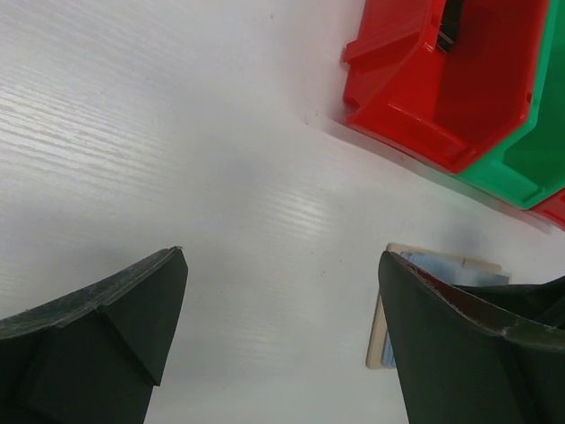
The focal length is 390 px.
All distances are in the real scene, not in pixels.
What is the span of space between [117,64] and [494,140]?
0.258m

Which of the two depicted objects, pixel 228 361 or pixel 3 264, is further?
pixel 228 361

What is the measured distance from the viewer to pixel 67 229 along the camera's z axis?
196 millimetres

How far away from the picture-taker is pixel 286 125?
0.854 ft

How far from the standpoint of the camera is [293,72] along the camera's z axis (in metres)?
0.261

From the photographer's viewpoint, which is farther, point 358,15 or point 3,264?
point 358,15

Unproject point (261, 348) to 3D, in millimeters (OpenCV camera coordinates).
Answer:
(-14, 92, 260)

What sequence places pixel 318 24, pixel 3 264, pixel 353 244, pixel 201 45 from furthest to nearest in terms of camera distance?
pixel 353 244 → pixel 318 24 → pixel 201 45 → pixel 3 264

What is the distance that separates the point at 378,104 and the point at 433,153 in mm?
76

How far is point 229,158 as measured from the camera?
0.240 metres

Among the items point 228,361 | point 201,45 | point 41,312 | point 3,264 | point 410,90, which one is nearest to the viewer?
point 41,312

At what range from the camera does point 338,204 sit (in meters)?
0.288

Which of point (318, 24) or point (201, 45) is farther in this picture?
point (318, 24)

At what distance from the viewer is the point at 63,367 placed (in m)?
0.073

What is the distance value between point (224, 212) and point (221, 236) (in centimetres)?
1.4

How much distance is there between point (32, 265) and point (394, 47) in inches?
9.17

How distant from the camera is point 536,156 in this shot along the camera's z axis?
1.202 ft

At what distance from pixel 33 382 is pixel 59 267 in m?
0.148

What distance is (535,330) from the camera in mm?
72

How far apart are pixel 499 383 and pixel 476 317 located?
0.022 meters

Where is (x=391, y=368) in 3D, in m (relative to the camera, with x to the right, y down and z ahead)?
(0.094, 0.135, 0.330)

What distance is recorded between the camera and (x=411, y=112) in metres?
0.258

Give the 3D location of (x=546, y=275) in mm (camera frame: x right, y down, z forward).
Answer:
(330, 79, 470)
